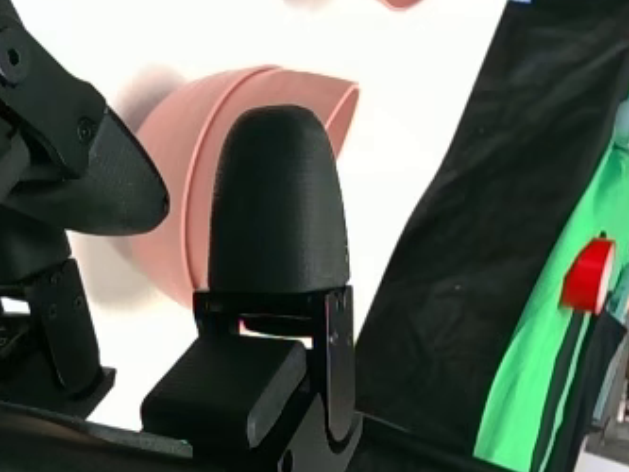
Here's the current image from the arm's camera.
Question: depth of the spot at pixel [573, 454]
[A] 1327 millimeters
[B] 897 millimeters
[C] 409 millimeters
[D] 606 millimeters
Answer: A

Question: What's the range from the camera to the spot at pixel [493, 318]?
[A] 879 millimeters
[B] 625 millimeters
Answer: A

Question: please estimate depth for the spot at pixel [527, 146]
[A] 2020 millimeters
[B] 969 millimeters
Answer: B

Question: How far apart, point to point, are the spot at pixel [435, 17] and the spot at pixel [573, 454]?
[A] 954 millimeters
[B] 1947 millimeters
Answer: A

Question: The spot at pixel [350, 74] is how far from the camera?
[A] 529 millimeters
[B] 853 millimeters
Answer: A

